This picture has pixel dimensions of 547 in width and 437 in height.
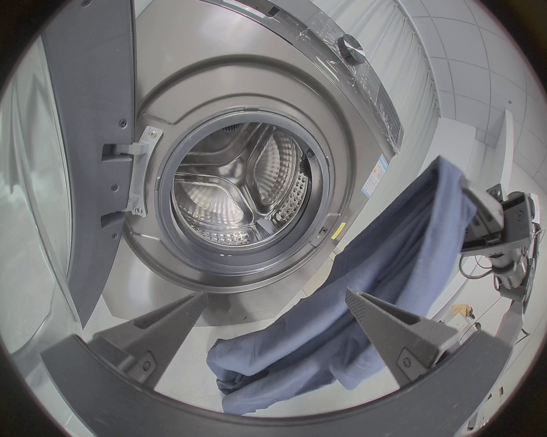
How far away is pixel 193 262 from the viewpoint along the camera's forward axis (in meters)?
0.257

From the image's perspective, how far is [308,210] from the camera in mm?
343

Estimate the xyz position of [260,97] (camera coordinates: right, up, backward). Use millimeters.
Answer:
(-18, 166, -169)

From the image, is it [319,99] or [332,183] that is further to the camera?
[332,183]

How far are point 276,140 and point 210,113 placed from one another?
0.383 m

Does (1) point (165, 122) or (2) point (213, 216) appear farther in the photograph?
(2) point (213, 216)

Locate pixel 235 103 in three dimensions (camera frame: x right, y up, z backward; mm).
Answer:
(-50, 150, -161)

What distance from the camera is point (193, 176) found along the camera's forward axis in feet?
1.444

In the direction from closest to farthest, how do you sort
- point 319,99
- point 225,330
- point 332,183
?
point 319,99
point 332,183
point 225,330

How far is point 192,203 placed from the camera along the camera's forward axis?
18.29 inches

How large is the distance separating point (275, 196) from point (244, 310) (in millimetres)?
443

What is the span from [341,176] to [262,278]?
308 mm

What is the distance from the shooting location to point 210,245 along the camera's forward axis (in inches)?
12.88

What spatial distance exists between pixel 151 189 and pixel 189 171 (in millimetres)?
299

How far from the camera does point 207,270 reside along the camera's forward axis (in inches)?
11.02

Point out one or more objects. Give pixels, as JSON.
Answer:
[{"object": "garment", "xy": [393, 268]}]

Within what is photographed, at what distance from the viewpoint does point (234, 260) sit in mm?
331

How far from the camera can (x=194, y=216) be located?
1.559 ft
